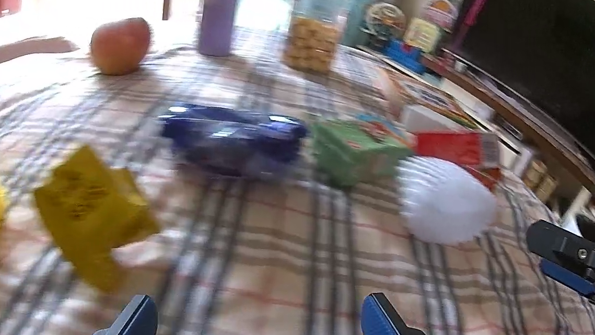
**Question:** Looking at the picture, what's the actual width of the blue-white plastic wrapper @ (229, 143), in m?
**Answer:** Approx. 0.046 m.

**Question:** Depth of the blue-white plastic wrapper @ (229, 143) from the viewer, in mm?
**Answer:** Approx. 202 mm.

